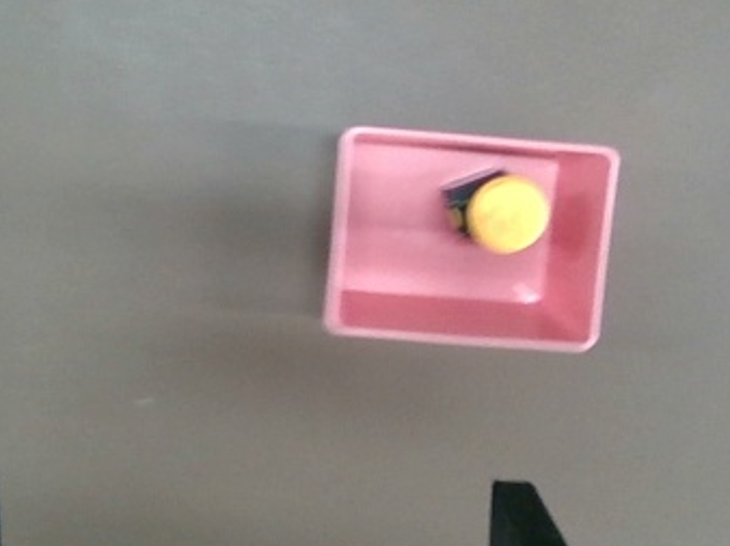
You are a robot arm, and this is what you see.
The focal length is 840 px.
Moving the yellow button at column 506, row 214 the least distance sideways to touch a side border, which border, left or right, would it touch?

right

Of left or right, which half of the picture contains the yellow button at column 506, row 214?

right

